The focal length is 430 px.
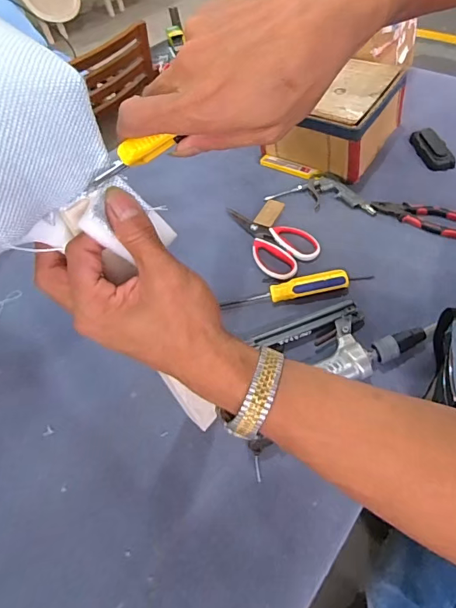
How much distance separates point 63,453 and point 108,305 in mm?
380

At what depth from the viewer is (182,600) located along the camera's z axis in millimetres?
492

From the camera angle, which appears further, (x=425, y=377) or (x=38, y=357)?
(x=38, y=357)

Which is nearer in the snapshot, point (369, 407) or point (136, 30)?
point (369, 407)

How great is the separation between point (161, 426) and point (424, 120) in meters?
0.763

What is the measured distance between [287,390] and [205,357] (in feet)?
0.181

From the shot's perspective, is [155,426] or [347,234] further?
[347,234]

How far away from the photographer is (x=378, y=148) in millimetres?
821

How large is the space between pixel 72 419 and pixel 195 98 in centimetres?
49.5

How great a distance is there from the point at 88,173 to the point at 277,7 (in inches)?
5.67

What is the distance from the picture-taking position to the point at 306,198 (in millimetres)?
748

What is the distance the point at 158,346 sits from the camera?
0.905 feet

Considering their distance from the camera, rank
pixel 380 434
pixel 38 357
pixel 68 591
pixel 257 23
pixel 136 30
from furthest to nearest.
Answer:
pixel 136 30 > pixel 38 357 > pixel 68 591 > pixel 380 434 > pixel 257 23

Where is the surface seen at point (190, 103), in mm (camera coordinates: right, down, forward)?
(-19, -105, 210)

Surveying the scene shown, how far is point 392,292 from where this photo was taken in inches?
24.68

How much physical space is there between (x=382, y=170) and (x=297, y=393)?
2.046 feet

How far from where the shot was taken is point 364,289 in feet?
2.084

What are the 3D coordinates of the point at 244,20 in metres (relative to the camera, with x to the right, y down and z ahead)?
(0.008, -0.147, 0.198)

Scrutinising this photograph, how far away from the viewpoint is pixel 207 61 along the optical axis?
20.4 centimetres

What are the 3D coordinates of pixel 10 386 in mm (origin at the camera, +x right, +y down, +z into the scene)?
(-283, 96, 644)

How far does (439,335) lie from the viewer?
57.2 cm

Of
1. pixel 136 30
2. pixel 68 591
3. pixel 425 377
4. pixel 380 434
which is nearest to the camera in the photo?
pixel 380 434

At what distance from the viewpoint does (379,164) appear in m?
0.776
